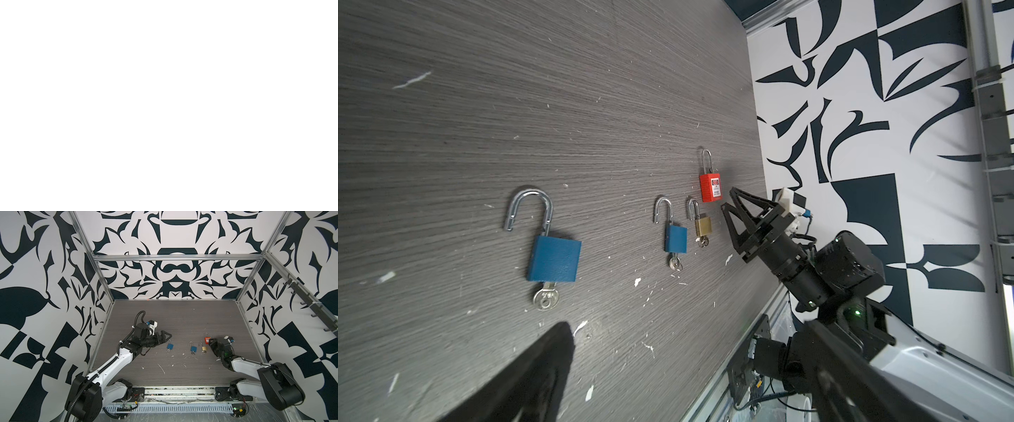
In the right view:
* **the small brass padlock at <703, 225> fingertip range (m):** 0.306
